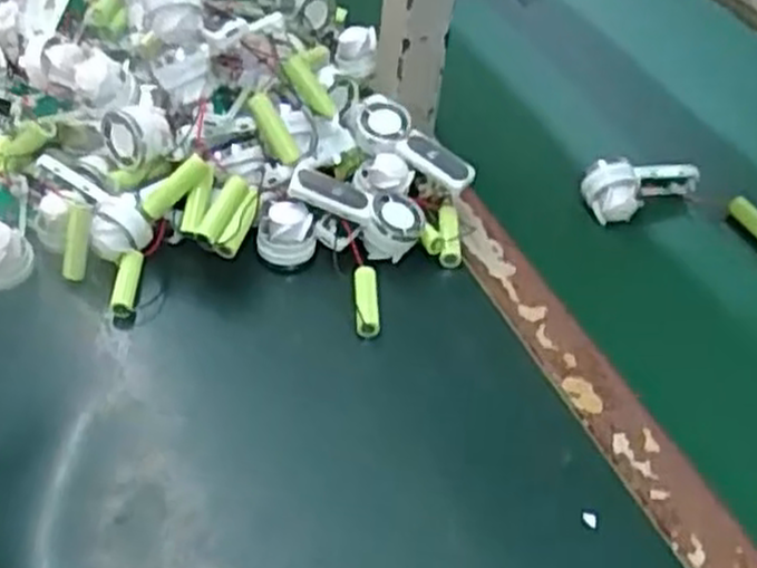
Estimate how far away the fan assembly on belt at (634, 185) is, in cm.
67.7
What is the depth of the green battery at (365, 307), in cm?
58.6
